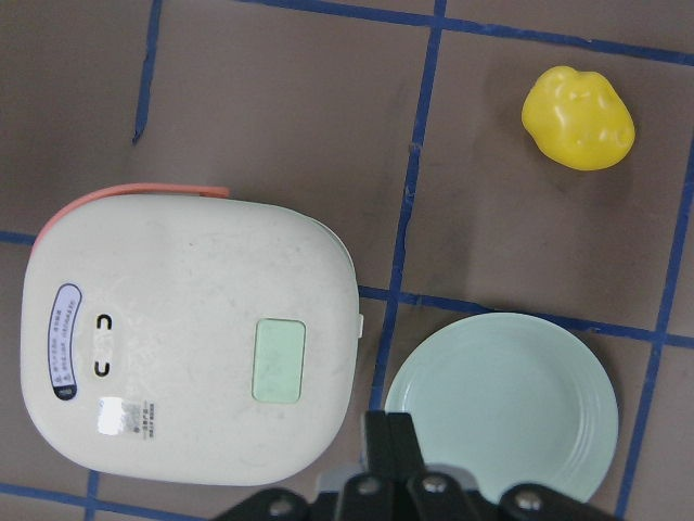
* **the surface at (x=461, y=41) to the surface at (x=31, y=115) dist (millimeters):** 382
* **the surface at (x=74, y=15) distance from lens (millimeters):** 440
* **the surface at (x=31, y=115) depth (from camera) (millimeters):** 447
